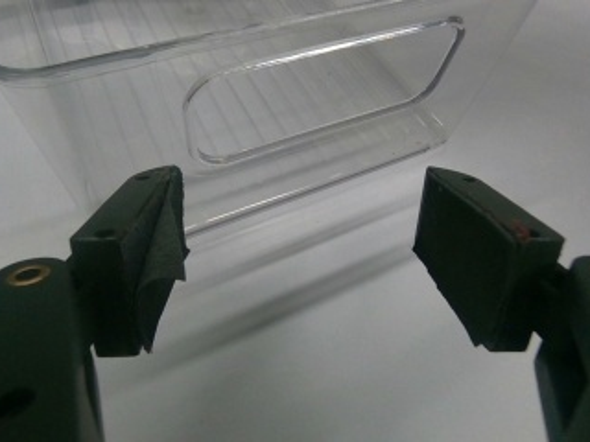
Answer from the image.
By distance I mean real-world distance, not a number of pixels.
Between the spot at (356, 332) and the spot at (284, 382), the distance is 3.0 cm.
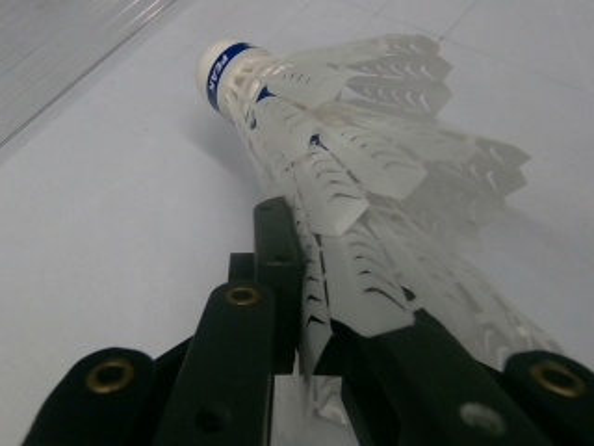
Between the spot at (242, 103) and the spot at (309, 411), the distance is 8.8 cm.
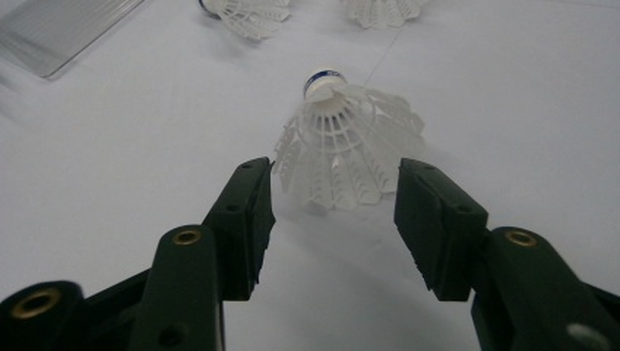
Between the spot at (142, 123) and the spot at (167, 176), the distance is 5.4 cm.
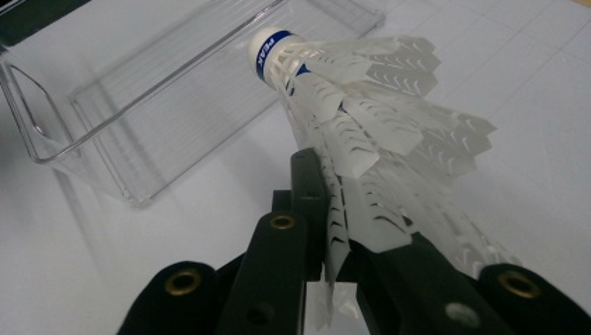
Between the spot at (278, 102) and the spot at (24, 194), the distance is 21.4 cm.
